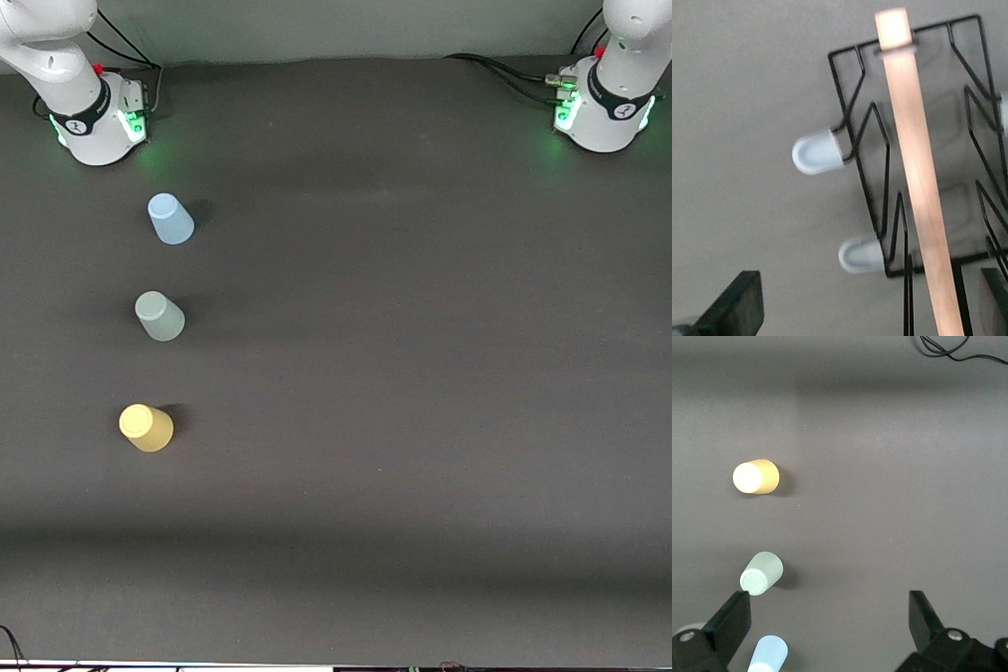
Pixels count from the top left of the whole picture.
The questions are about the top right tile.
In the wrist camera image, does the gripper need to move up or down to point straight at the holder at column 1001, row 168?
up
Checking alignment with the holder at column 1001, row 168: does the arm go left or right?
right
Tell me whether the jaws would still fall short of the holder at column 1001, row 168 once pushed 12 inches along their axis.
no
